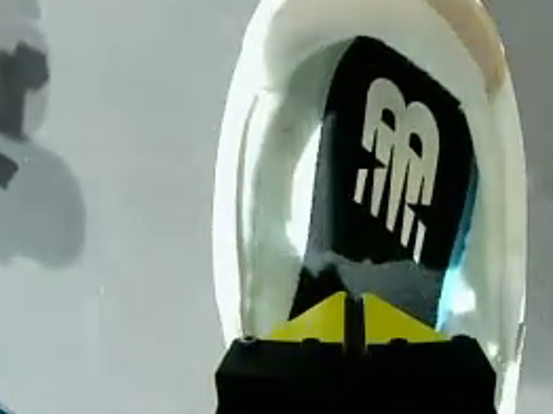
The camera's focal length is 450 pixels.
3D distance between the surface at [66, 83] and the surface at [55, 353]: 187 millimetres
distance the surface at [199, 123] to the surface at [98, 320]: 145 millimetres
nearer to lens (the surface at [165, 214] / the surface at [98, 320]): the surface at [165, 214]
the surface at [199, 123] distance from viewpoint: 204 millimetres
farther from camera (the surface at [55, 353] vs the surface at [127, 252]): the surface at [55, 353]
the surface at [127, 262] depth: 239 millimetres
camera depth of the surface at [66, 83]: 220 millimetres
